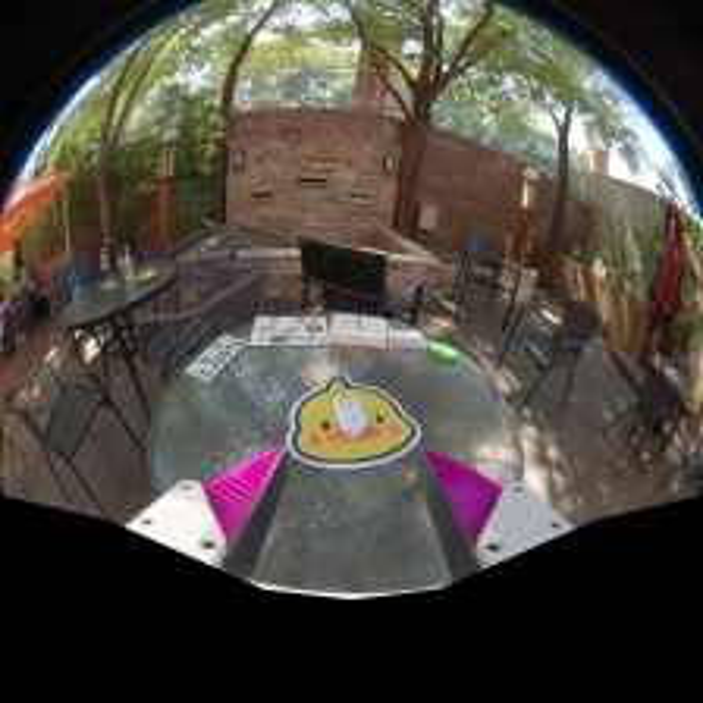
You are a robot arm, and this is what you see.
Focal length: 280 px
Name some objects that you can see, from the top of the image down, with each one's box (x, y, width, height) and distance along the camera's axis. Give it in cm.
1. lamp post: [160, 126, 19, 125]; 200.4 cm
2. lamp post: [508, 166, 32, 94]; 290.5 cm
3. black metal chair: [163, 226, 76, 85]; 210.3 cm
4. black metal chair: [452, 232, 66, 98]; 256.5 cm
5. black metal chair: [298, 235, 126, 91]; 124.2 cm
6. black metal chair: [135, 264, 135, 119]; 100.3 cm
7. black metal chair: [496, 298, 107, 113]; 142.1 cm
8. open book: [330, 314, 59, 34]; 73.7 cm
9. sticker sheet: [251, 317, 79, 28]; 73.1 cm
10. white number card: [185, 336, 60, 47]; 60.2 cm
11. round patio table: [148, 345, 376, 251]; 33.1 cm
12. yellow duck mouse pad: [286, 373, 135, 98]; 47.1 cm

